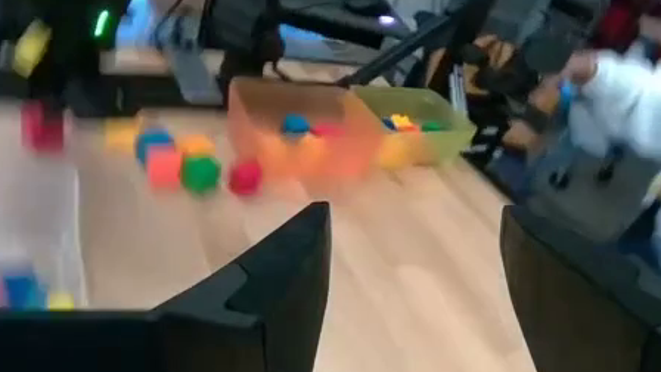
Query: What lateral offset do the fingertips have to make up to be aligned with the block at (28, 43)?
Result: Close to 27.0 cm to the left.
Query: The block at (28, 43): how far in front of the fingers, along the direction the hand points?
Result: 27.5 cm or so.
